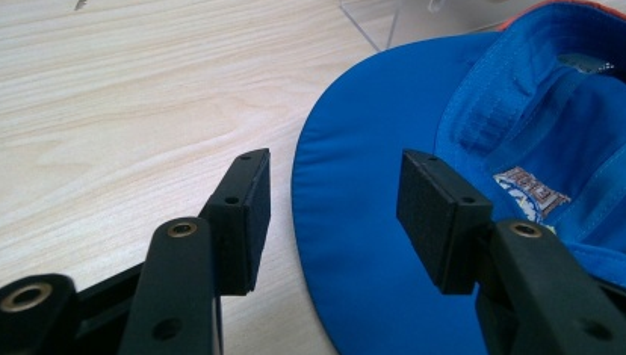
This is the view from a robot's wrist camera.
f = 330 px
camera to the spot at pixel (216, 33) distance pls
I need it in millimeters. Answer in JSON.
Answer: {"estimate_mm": 219}
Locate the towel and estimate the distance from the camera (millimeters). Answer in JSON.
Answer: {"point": null, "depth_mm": null}
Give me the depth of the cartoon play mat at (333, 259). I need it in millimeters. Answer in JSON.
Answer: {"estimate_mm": null}
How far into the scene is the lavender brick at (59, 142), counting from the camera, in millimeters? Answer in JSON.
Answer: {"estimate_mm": null}
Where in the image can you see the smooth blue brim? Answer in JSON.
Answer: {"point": [357, 222]}
